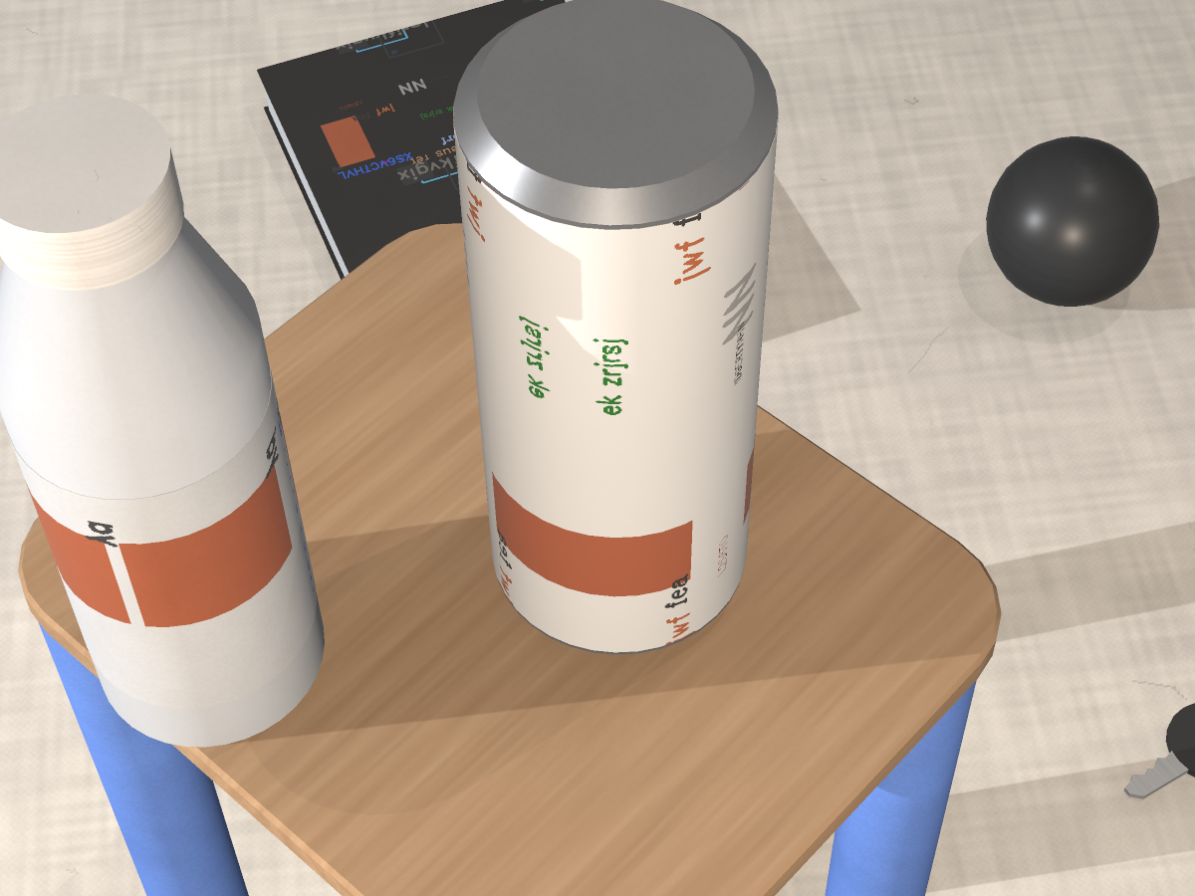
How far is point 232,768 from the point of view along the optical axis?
0.432 meters

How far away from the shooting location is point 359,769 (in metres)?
0.431

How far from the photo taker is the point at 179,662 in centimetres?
40.9

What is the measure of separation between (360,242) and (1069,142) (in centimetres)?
24.5

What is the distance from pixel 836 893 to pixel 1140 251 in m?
0.281

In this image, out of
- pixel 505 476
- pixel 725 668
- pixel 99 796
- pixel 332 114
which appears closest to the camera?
pixel 505 476

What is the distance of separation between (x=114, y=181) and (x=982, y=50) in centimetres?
57.1

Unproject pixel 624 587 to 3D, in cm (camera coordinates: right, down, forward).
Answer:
(0.5, 2.7, 42.2)

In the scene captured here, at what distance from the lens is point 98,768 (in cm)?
51.6

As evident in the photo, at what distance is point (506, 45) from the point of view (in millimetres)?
361

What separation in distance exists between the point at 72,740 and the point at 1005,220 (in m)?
0.348

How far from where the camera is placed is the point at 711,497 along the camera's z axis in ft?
1.344

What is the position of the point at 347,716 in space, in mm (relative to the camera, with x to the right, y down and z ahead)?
(-50, 54, 439)

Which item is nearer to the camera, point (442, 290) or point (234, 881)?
point (442, 290)

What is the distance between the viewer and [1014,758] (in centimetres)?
66.0

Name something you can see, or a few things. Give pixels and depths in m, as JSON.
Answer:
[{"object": "can", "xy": [616, 311], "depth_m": 0.358}]

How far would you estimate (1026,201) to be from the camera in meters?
0.732

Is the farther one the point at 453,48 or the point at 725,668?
the point at 453,48
